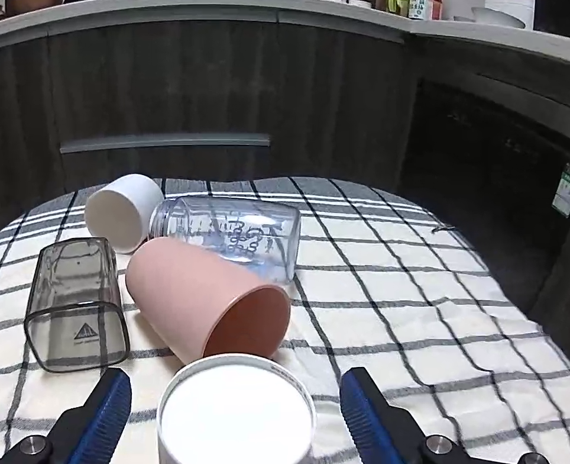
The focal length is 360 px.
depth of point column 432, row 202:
926 millimetres.
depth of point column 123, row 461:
157 millimetres.
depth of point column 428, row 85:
888 millimetres.
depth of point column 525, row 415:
209 millimetres.
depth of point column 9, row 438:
145 millimetres.
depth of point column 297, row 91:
939 millimetres.
